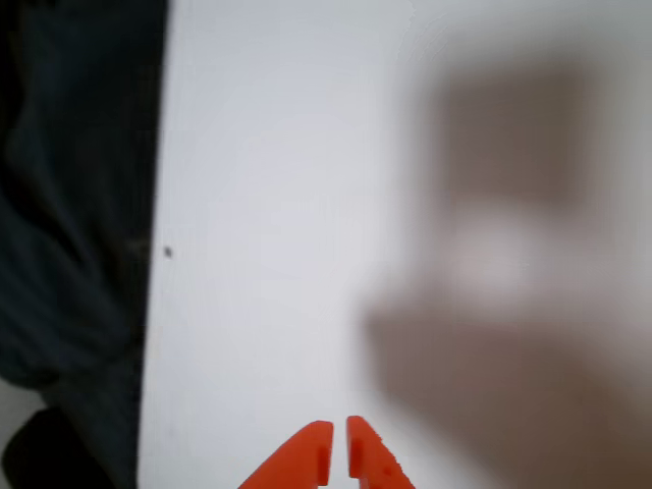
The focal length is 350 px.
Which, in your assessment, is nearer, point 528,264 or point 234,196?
point 528,264

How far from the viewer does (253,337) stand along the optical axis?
18.7 centimetres

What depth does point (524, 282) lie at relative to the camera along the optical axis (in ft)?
0.35

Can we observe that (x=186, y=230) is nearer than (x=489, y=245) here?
No

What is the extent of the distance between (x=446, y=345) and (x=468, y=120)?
0.07 metres

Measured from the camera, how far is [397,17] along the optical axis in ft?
0.38

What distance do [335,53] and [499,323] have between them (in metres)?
0.11

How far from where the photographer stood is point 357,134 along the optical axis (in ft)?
0.43

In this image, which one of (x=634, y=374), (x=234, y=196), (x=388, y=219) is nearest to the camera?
(x=634, y=374)

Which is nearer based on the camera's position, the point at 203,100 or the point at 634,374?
the point at 634,374

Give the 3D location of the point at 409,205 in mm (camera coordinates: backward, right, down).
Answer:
(-124, 30, -16)

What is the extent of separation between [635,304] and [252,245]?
0.14m

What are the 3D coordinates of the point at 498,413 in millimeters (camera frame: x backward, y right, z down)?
(-118, 58, 54)

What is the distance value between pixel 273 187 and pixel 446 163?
0.08 meters

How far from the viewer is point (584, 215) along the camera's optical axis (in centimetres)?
9.5

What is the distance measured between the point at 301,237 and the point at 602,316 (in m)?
0.11

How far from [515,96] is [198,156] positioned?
151 mm

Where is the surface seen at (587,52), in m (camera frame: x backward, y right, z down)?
(-0.090, 0.068, -0.051)

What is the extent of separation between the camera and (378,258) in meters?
0.13

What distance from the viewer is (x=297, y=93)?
144 mm

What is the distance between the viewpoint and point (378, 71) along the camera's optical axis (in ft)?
0.40

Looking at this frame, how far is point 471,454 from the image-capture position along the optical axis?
12.6cm

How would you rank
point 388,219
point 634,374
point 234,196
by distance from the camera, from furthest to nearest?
point 234,196
point 388,219
point 634,374
